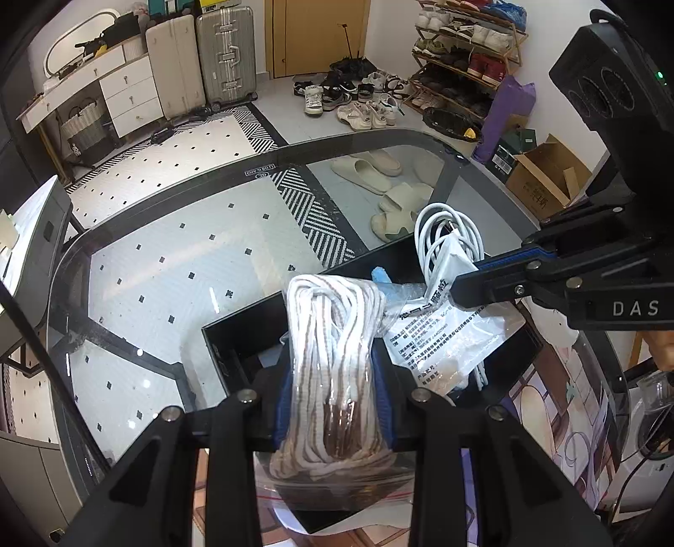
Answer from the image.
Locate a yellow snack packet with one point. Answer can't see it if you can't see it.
can't see it
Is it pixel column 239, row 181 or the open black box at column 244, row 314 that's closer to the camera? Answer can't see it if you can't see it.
The open black box at column 244, row 314
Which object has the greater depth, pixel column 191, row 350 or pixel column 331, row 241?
Pixel column 331, row 241
